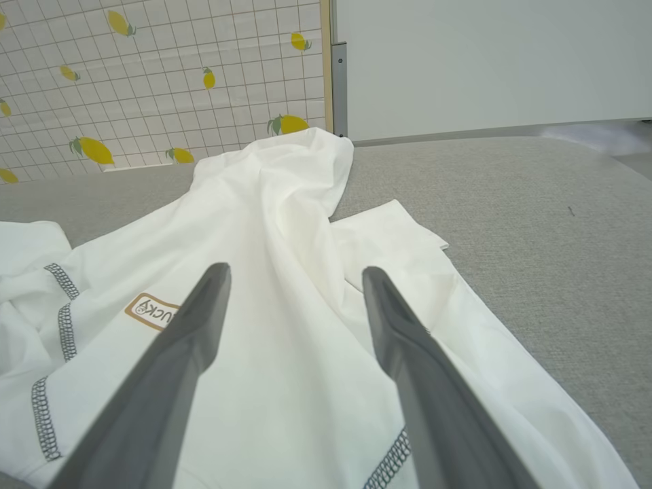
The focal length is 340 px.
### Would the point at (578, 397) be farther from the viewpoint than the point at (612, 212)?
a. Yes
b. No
b

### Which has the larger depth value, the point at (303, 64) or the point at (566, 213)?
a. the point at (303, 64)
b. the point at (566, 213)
a

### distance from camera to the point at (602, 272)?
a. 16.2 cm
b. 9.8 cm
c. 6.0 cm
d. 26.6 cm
d

